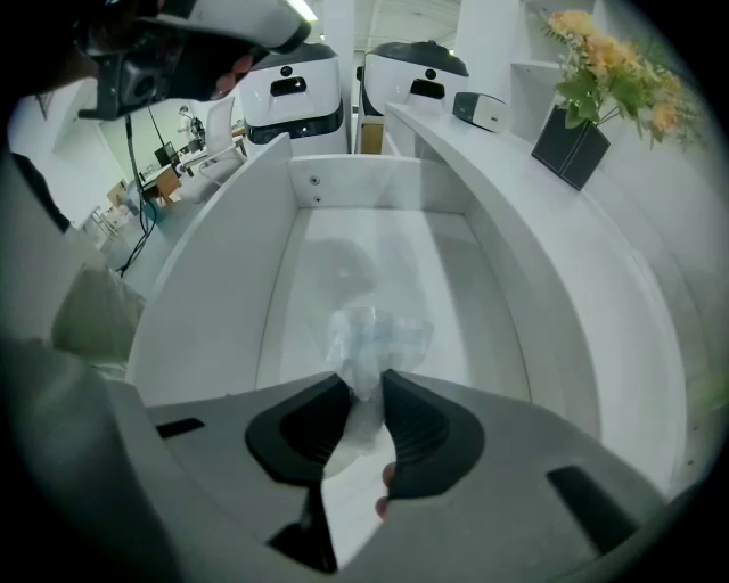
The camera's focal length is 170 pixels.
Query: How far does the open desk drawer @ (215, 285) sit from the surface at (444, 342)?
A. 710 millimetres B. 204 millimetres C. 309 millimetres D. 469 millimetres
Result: B
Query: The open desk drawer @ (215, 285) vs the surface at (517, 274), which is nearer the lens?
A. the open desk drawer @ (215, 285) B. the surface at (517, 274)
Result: A
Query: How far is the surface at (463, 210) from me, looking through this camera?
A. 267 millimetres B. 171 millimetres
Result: A
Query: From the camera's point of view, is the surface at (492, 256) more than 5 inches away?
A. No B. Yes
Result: B
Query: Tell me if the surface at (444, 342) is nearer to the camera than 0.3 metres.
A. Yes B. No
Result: A
